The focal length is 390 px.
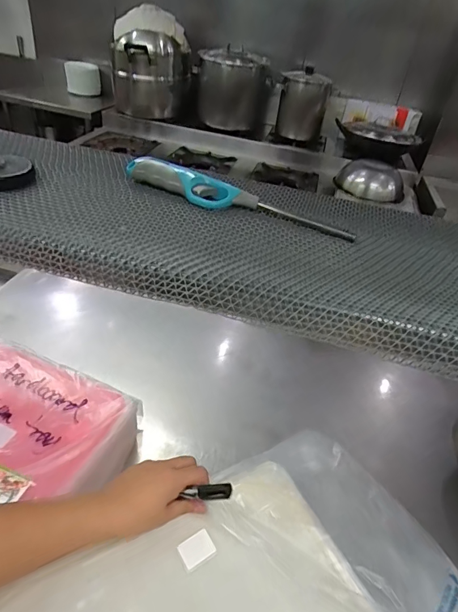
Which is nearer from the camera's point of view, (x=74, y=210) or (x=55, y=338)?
(x=74, y=210)

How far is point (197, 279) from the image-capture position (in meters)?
0.339

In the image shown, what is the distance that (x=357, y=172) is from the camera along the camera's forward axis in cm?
178.0

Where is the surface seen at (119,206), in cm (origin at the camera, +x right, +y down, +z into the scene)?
(-11.8, -10.8, 42.6)

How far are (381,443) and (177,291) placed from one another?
23.78 inches

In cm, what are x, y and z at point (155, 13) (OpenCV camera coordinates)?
(-39.6, -156.2, 210.1)

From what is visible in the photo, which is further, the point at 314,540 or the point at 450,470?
the point at 450,470

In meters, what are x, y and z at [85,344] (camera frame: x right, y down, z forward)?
(-0.310, 0.082, 0.845)

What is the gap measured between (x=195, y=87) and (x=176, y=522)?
220.9 cm

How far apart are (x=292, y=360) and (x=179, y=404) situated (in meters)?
0.273

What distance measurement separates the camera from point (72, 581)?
43.2 centimetres

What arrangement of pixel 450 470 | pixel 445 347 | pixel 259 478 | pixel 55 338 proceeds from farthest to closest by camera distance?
pixel 55 338, pixel 450 470, pixel 259 478, pixel 445 347

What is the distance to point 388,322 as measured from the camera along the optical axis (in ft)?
1.055

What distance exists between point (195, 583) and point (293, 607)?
0.111m

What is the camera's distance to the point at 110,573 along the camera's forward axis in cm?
44.4

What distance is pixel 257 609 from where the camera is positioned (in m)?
0.428

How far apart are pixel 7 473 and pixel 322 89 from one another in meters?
2.147

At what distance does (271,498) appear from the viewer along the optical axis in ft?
1.719

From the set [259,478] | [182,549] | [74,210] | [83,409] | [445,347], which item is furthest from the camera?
[83,409]

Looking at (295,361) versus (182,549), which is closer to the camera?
(182,549)

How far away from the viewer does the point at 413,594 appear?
0.508 meters

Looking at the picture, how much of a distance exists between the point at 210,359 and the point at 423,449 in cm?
45.0

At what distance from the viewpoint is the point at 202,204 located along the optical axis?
43.9 cm
